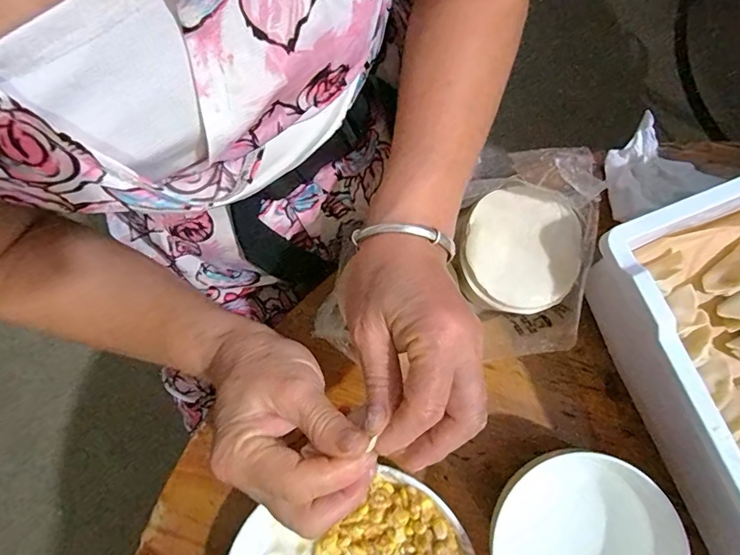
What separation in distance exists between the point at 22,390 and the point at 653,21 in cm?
157.8

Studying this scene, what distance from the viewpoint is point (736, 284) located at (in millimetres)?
314

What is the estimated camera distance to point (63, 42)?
0.171m

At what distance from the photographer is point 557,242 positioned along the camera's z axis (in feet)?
1.002

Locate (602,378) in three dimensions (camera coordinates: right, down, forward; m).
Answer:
(0.182, 0.079, 0.340)

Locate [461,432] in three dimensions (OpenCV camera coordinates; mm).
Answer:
(46, 77, 221)

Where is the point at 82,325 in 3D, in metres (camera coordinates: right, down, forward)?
(-0.180, 0.030, 0.304)

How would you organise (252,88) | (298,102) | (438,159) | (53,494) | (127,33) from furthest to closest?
(53,494), (438,159), (298,102), (252,88), (127,33)

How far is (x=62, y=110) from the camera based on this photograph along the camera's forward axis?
0.186m

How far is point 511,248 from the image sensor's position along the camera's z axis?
30.7 cm

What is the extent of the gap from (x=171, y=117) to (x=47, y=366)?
103.1cm

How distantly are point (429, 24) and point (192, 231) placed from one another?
21.5cm

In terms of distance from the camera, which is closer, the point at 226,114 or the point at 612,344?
the point at 226,114

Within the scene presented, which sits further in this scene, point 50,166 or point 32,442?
point 32,442

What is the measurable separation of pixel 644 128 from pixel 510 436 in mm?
272

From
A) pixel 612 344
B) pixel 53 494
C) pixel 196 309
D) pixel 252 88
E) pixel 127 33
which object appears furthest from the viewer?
pixel 53 494

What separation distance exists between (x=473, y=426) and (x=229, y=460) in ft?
0.393

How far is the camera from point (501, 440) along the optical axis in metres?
0.339

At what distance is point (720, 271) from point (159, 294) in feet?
1.319

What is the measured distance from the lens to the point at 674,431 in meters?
0.281

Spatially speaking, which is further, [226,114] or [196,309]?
[196,309]

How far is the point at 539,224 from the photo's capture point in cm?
31.0

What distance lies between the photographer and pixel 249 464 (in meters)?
0.223
